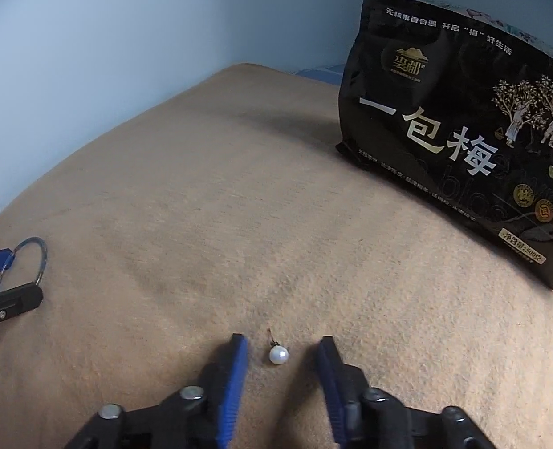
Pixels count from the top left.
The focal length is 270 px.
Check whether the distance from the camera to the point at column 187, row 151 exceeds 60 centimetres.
no
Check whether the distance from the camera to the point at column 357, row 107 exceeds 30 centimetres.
no
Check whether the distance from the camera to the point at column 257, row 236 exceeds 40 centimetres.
no
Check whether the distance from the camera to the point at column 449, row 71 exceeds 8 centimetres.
yes
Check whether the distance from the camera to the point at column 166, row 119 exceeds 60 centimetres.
no
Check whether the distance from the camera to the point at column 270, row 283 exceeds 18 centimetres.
no
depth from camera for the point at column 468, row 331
I'd say 11.5 centimetres.
